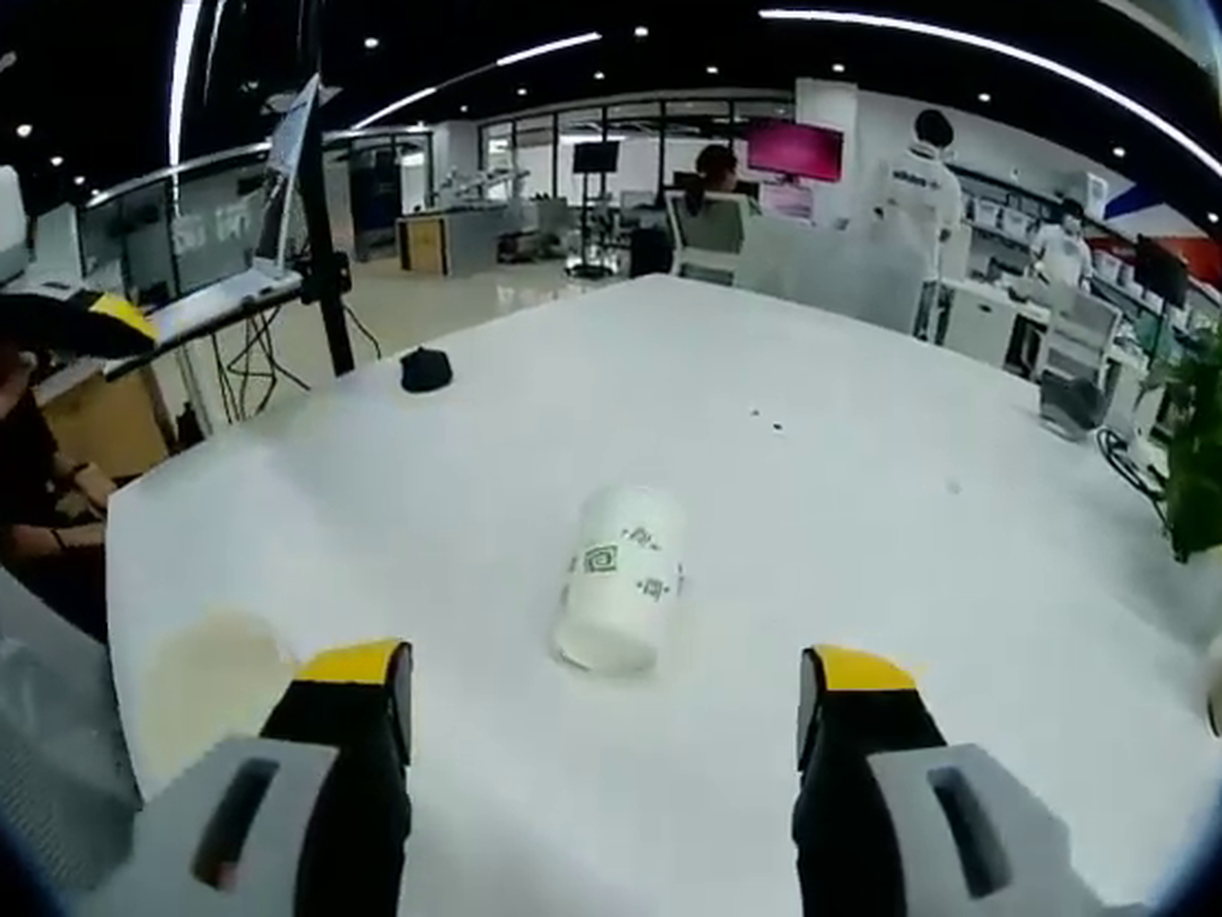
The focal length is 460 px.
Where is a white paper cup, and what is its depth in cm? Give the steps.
Position in the image: (627, 564)
Endpoints: (571, 568), (678, 593)
Apparent size = sqrt((678 - 571)**2 + (593 - 568)**2) = 110 px
Actual size ~ 5.5 cm
Distance from the camera = focal length * actual size / apparent size = 460 * 5.5 / 110 = 23.0 cm
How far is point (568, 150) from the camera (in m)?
4.936
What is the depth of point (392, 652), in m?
0.089
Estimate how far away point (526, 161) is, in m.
5.086
